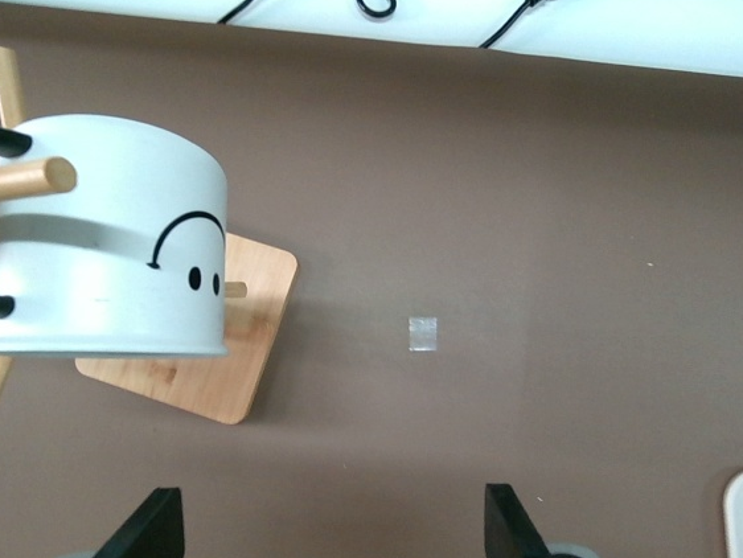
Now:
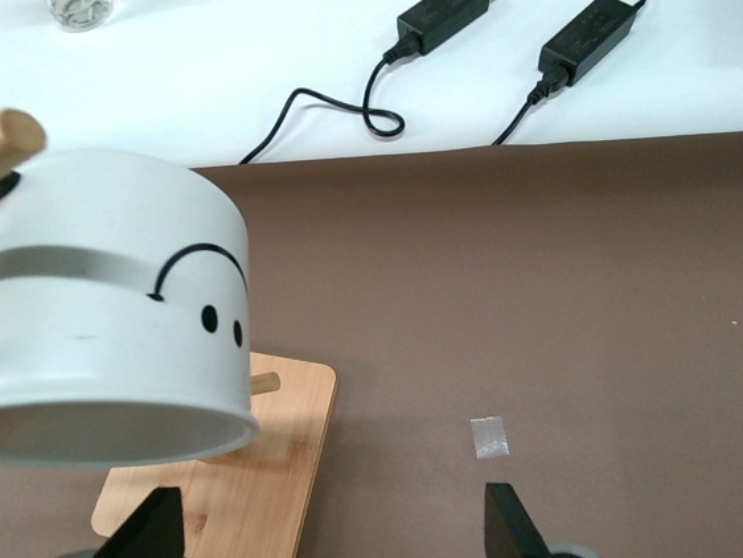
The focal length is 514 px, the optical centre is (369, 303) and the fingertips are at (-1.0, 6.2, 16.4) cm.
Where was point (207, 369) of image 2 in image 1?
[192, 320]
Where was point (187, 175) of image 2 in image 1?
[177, 145]
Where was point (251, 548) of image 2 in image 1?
[213, 398]
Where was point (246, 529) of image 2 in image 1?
[209, 384]
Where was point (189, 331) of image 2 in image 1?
[179, 291]
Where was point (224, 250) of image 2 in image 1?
[208, 214]
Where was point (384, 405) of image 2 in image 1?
[337, 293]
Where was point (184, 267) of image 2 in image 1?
[175, 236]
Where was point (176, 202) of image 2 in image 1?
[169, 175]
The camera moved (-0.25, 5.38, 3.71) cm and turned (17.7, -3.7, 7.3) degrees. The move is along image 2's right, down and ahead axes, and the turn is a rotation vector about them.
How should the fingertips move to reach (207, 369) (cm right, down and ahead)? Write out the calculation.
Same point in image 1: (192, 320)
Lens distortion: small
Corrected for the turn = (192, 320) rotated by (-17.7, 3.7, -7.3) degrees = (232, 506)
Shift in y = 506 - 369 = 137 px
Pixels from centre = 506 - 303 = 203 px
Depth = (focal length * move down - pixels from centre * move ahead) / shift = (514 * 5.38 - 203 * 3.71) / 137 = (2765.32 - 753.13) / 137 = 2012.19 / 137 = 14.7 cm
Right of the camera = (x - centre x) * depth / focal length = (207 - 369) * 14.7 / 514 = -4.6 cm
Down from the camera = (y - centre y) * depth / focal length = (369 - 303) * 14.7 / 514 = 1.9 cm
From the fingertips = (right, down, depth) - fingertips = (-4.6, 1.9, 14.7) - (-1.0, 6.2, 16.4) = (-3.6, -4.3, -1.7) cm
Is that point where the fingertips would close? no
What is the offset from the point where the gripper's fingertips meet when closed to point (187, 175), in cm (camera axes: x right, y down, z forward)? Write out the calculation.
Same point in image 1: (177, 145)
Lens distortion: small
Corrected for the turn = (177, 145) rotated by (-17.7, 3.7, -7.3) degrees = (213, 332)
Shift in y = 332 - 175 = 157 px
Pixels from centre = 332 - 303 = 29 px
Depth = (focal length * move down - pixels from centre * move ahead) / shift = (514 * 5.38 - 29 * 3.71) / 157 = (2765.32 - 107.59) / 157 = 2657.73 / 157 = 16.9 cm
Right of the camera = (x - centre x) * depth / focal length = (187 - 369) * 16.9 / 514 = -6.0 cm
Down from the camera = (y - centre y) * depth / focal length = (175 - 303) * 16.9 / 514 = -4.2 cm
From the fingertips = (right, down, depth) - fingertips = (-6.0, -4.2, 16.9) - (-1.0, 6.2, 16.4) = (-5.0, -10.4, 0.5) cm
Is that point where the fingertips would close? no
